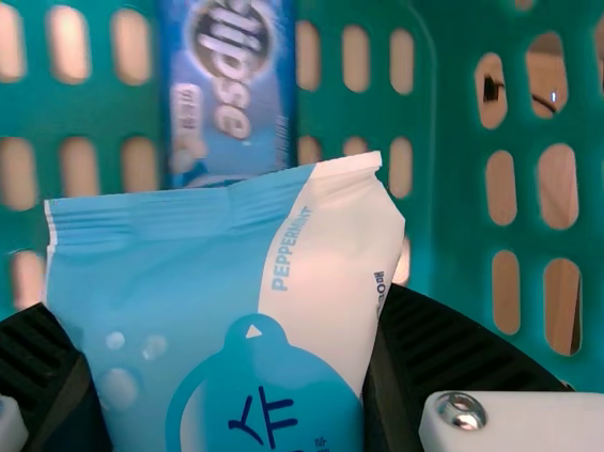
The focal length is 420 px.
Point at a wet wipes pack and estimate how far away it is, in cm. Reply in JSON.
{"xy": [222, 353], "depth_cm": 8.3}
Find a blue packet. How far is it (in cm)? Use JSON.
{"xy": [228, 106], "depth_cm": 11.2}
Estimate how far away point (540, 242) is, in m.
0.117
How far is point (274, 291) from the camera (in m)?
0.085
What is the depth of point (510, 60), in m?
0.119
